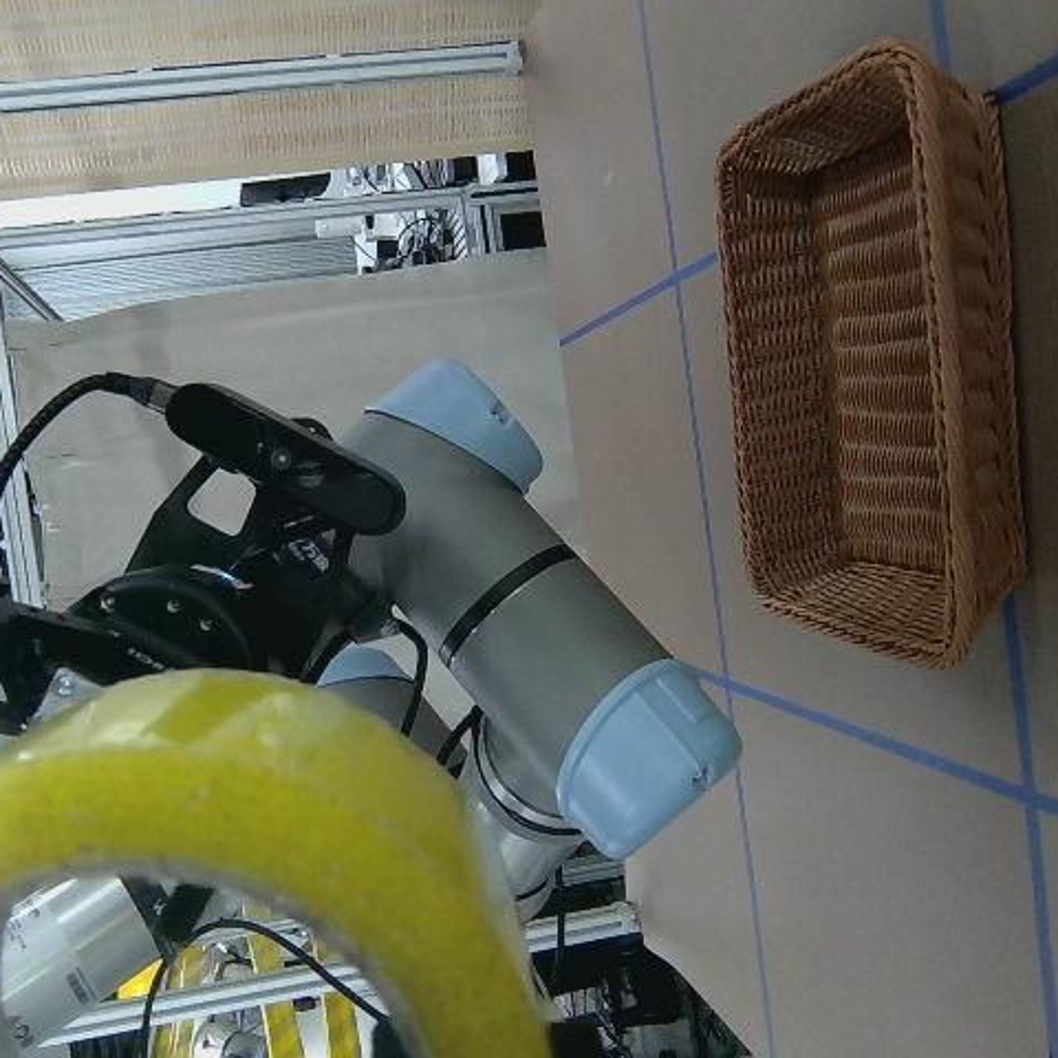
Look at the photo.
the basket real-world length:
346 millimeters.
sensor-to-basket distance:
677 millimeters.
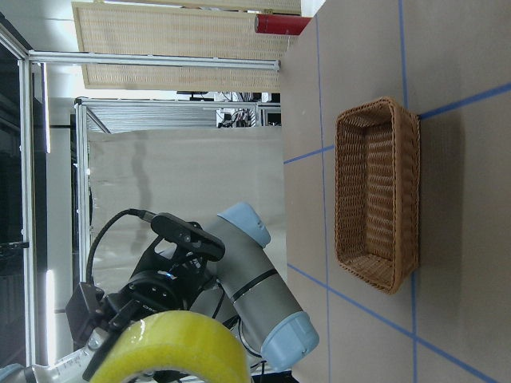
sensor-to-basket distance:
785 millimeters.
